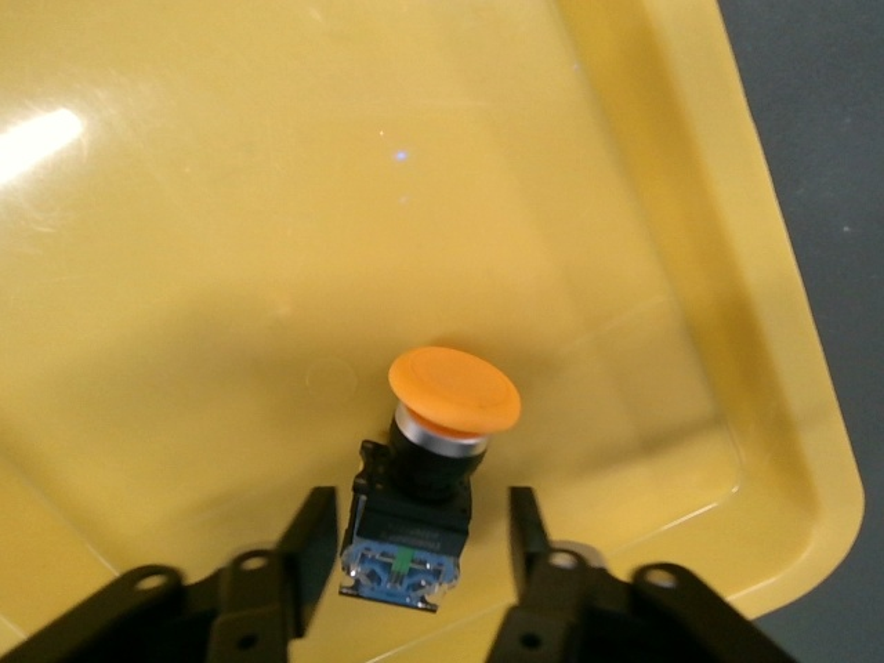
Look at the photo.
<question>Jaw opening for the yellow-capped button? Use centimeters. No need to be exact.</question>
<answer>4</answer>
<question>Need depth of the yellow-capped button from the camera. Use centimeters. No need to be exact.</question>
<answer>15</answer>
